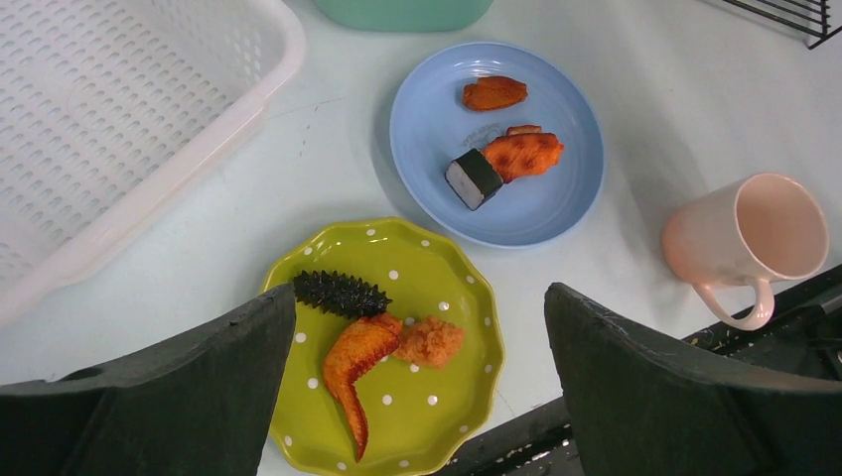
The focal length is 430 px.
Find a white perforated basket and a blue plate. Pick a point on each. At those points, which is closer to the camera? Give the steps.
White perforated basket: pixel (141, 79), depth ≈ 35.0 cm
Blue plate: pixel (539, 203), depth ≈ 39.3 cm
Comparison: 35.0 < 39.3
Closer to the camera: white perforated basket
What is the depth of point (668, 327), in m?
0.393
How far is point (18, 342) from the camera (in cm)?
29.3
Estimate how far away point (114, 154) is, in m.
0.330
